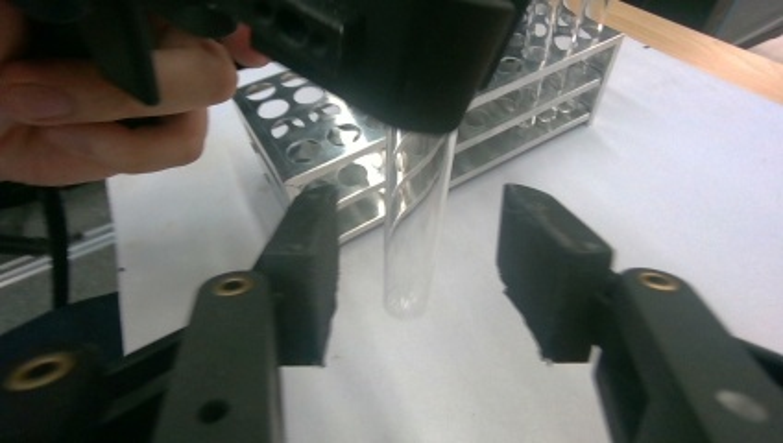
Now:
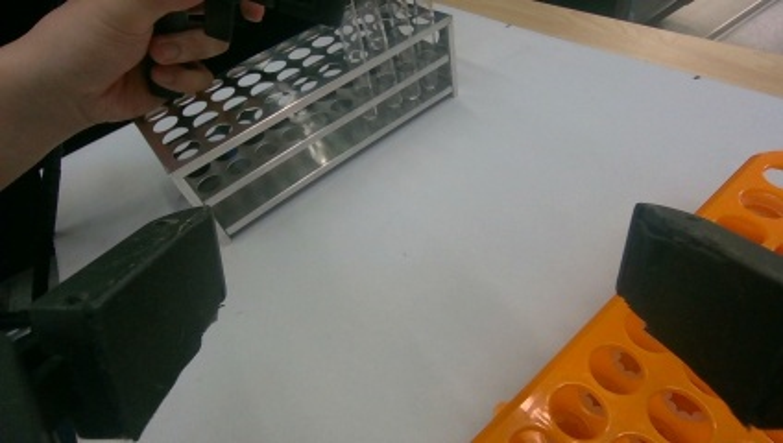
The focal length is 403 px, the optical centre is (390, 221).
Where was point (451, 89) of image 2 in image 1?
[587, 117]
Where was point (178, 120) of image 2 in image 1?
[295, 111]
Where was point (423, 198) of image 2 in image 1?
hidden
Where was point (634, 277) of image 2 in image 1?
on the gripper
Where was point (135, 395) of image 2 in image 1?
on the gripper
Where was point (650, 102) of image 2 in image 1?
out of view
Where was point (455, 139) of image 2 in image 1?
[592, 179]
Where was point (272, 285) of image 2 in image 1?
[381, 324]
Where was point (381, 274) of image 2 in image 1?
[514, 337]
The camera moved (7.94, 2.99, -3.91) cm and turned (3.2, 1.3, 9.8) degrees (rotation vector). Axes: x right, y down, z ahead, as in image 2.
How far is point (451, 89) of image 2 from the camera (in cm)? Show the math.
Match in image 1: (587, 117)
Lens distortion: small
Corrected for the turn = (587, 117) rotated by (-3.2, -1.3, -9.8) degrees = (555, 111)
Shift in x = 555 − 451 = 104 px
Pixels from centre = 555 − 390 = 165 px
Depth = (focal length × move right − pixels from centre × move ahead) / shift = (403 × 7.94 − 165 × (-3.91)) / 104 = (3199.82 − (-645.15)) / 104 = 3844.97 / 104 = 37.0 cm
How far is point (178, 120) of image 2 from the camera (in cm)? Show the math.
Match in image 1: (295, 111)
Lens distortion: small
Corrected for the turn = (295, 111) rotated by (-3.2, -1.3, -9.8) degrees = (271, 152)
Shift in x = 271 − 178 = 93 px
Pixels from centre = 271 − 390 = -119 px
Depth = (focal length × move right − pixels from centre × move ahead) / shift = (403 × 7.94 − (-119) × (-3.91)) / 93 = (3199.82 − 465.29) / 93 = 2734.53 / 93 = 29.4 cm
